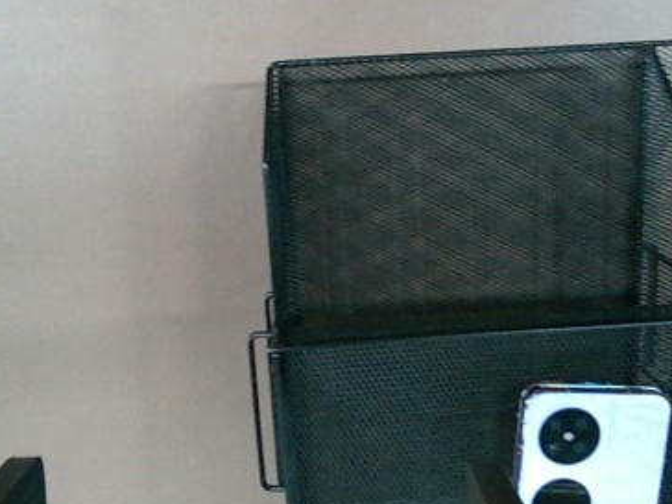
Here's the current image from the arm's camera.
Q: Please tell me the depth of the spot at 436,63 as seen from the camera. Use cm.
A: 47
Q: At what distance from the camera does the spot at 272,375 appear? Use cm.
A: 36
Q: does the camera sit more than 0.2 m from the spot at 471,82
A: yes
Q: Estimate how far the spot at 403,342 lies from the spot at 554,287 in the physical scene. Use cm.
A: 20
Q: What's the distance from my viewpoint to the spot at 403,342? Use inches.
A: 14
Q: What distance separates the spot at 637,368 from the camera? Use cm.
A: 51
